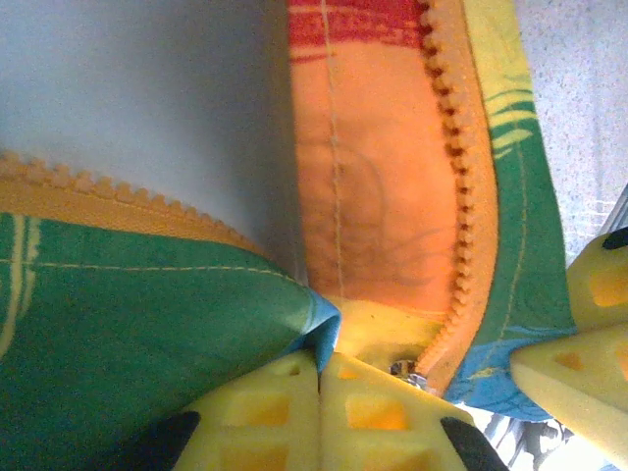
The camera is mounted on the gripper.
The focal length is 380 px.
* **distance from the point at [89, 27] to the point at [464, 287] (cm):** 9
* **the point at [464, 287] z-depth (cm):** 8
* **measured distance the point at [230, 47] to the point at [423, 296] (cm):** 7
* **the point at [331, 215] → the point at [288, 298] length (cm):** 2
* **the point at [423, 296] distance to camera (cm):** 8
